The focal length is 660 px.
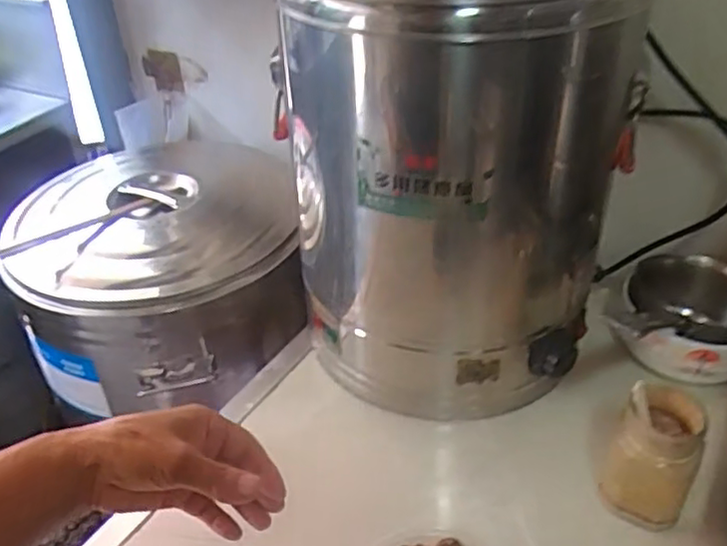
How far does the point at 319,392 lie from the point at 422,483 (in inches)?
6.02

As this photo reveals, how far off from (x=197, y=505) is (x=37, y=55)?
868 millimetres

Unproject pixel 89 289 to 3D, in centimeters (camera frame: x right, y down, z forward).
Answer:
(-30.9, 1.9, 73.9)

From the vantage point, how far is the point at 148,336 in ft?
2.56

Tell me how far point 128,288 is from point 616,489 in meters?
0.54

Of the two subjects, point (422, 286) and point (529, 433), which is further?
point (529, 433)

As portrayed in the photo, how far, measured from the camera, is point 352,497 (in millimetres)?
638

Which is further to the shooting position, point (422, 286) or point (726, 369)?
point (726, 369)

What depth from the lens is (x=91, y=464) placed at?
39.6 cm

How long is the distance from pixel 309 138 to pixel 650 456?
0.40 metres

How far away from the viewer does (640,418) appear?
0.55m

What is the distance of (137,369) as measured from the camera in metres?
0.78

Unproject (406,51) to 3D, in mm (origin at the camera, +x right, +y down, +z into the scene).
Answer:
(29, -150, 444)

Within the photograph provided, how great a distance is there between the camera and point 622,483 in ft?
1.90

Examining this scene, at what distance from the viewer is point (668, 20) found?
0.59 m

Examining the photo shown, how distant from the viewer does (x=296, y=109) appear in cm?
57.1

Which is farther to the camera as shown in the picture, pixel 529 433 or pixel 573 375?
pixel 573 375

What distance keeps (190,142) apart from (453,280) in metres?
0.49

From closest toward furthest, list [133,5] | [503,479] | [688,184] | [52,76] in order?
[503,479]
[688,184]
[133,5]
[52,76]

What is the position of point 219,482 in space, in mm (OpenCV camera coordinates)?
(-89, 130, 411)

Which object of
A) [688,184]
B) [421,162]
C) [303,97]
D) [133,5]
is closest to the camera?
[421,162]

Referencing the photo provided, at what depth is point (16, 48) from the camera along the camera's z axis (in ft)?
3.41

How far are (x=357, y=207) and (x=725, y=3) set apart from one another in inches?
14.42
